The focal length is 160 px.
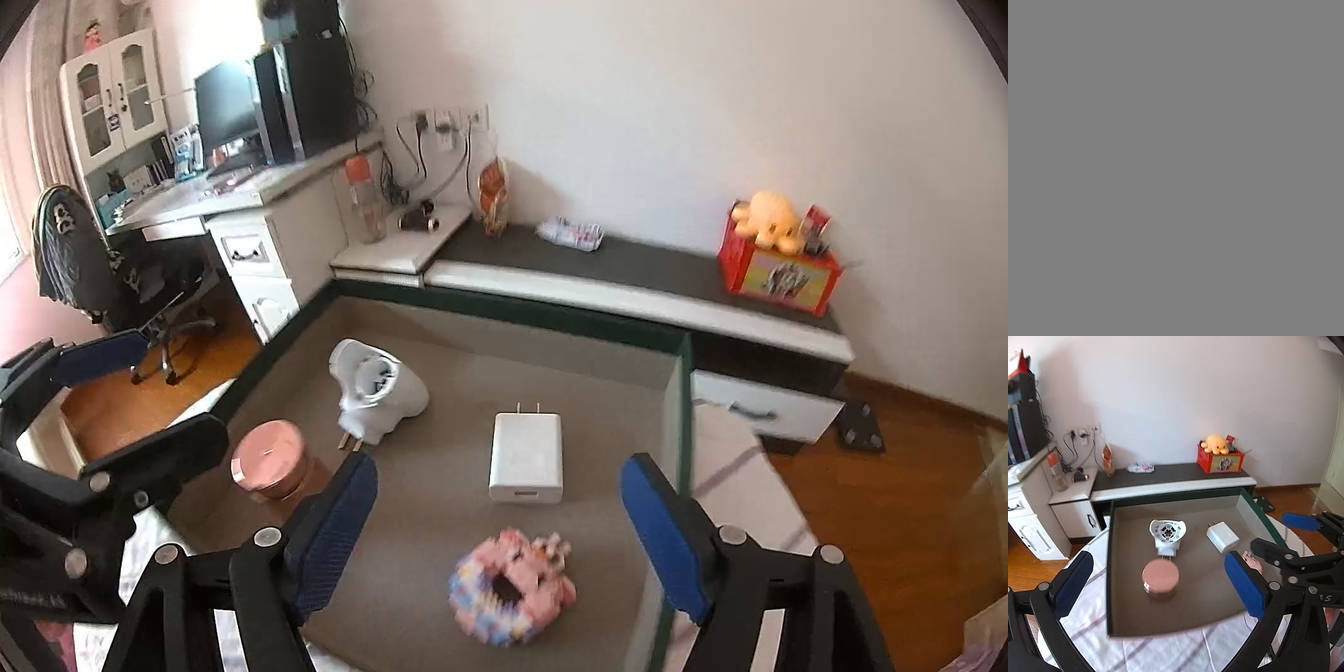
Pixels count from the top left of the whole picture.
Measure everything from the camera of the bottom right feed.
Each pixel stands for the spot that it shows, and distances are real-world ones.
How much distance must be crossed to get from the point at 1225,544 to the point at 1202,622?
0.436ft

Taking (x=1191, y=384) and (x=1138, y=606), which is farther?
(x=1191, y=384)

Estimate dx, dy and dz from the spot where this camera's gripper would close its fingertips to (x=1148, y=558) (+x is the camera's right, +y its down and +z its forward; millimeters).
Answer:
(-30, 55, 124)

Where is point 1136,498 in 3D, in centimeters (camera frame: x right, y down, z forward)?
(-7.3, -1.0, 29.2)

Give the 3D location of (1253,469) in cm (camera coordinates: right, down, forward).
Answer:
(82.8, -35.9, 153.5)

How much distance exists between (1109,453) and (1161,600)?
105.6 cm

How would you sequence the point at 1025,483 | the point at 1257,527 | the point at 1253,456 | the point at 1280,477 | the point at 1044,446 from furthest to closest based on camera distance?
1. the point at 1280,477
2. the point at 1253,456
3. the point at 1044,446
4. the point at 1025,483
5. the point at 1257,527

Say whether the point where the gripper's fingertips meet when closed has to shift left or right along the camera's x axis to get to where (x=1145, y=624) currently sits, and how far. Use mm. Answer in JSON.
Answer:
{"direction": "left", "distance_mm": 21}

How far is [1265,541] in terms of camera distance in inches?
5.34

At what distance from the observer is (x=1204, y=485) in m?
1.036

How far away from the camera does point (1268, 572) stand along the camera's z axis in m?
0.234

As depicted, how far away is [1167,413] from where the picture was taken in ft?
3.341

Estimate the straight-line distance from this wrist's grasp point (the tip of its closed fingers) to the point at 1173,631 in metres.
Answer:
0.102

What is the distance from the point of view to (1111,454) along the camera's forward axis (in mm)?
1039

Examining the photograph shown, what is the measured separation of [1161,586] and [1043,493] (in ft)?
3.216

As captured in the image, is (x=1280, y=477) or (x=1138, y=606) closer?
(x=1138, y=606)

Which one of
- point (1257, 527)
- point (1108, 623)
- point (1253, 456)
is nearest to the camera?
point (1108, 623)

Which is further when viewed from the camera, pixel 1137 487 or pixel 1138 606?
pixel 1137 487

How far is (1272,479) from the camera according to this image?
170.2 cm

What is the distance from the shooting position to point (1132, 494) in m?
0.915

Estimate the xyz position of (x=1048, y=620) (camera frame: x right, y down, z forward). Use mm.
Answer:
(-48, 47, 34)

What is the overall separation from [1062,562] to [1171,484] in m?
0.989

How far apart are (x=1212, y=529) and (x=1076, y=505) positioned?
2.901 ft

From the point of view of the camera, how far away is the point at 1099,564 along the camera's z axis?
234mm

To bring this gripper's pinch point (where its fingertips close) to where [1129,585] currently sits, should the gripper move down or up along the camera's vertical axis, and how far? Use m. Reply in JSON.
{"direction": "down", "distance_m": 0.086}

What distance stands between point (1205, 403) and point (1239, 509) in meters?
1.025

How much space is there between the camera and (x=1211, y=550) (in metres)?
0.273
